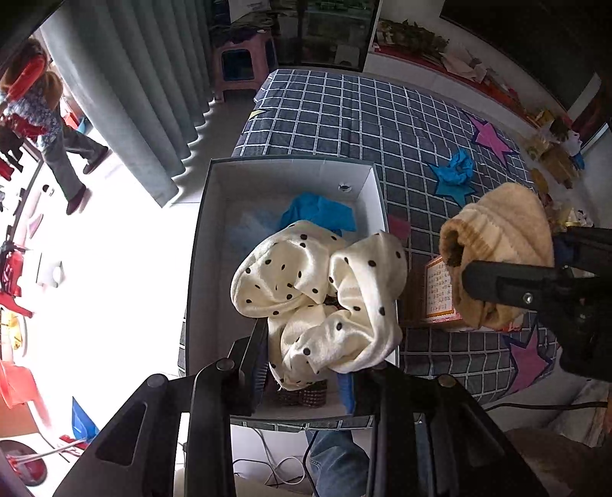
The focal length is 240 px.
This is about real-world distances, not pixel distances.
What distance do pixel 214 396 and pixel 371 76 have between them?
190.6 centimetres

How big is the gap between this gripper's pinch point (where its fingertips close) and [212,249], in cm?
18.6

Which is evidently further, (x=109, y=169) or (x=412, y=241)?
(x=109, y=169)

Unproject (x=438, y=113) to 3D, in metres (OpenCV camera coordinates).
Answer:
(0.361, -0.385, 0.445)

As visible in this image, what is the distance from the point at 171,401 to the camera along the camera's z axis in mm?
60

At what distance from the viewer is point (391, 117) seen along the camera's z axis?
425 millimetres

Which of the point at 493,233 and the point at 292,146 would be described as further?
the point at 292,146

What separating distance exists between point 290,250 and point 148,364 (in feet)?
3.219

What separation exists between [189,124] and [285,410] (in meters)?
1.216

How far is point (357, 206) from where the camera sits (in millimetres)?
338

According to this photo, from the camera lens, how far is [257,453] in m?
0.658

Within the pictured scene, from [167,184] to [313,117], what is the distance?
740 millimetres

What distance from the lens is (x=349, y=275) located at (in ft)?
0.244

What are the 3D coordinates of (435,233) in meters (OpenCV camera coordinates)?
(0.227, -0.047, 0.348)

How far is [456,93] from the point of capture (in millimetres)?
1174

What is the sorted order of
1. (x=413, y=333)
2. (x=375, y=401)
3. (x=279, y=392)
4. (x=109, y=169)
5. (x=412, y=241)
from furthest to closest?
(x=109, y=169) > (x=412, y=241) > (x=413, y=333) > (x=279, y=392) > (x=375, y=401)

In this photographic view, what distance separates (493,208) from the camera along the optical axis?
89 mm

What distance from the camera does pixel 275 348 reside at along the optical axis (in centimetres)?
9.3

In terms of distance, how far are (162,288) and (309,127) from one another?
0.810 m

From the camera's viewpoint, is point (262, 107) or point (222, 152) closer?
point (262, 107)

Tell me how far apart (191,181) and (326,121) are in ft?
2.673

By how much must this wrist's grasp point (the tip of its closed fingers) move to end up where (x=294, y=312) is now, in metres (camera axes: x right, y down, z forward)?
(-0.002, -0.014, -0.037)

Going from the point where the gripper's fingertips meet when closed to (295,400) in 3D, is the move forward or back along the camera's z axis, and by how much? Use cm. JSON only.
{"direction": "forward", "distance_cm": 8.9}

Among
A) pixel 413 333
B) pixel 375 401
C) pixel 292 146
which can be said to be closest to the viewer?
pixel 375 401

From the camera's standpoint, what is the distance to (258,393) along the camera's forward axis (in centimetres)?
7.4

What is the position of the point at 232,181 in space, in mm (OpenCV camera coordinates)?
(-90, -107, 291)

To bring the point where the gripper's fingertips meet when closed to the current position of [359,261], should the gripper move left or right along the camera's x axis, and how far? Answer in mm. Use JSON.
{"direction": "right", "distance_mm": 18}
